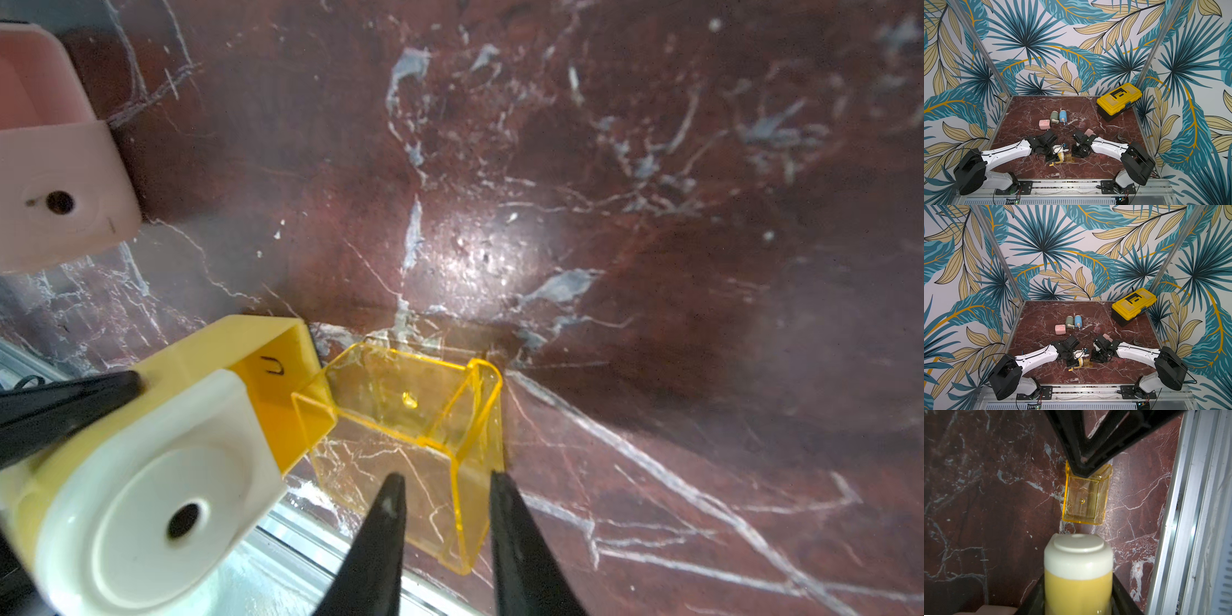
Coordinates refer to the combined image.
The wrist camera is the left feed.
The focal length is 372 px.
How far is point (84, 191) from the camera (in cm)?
14.6
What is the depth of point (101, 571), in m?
0.085
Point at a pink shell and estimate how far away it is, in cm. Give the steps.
Location: (22, 184)
Endpoints: (34, 25), (34, 272)
Apparent size = 272 - 25 = 247 px
Actual size ≈ 8.7 cm
Depth = focal length × actual size / apparent size = 372 × 8.7 / 247 = 13.1 cm
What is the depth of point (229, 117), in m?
0.124
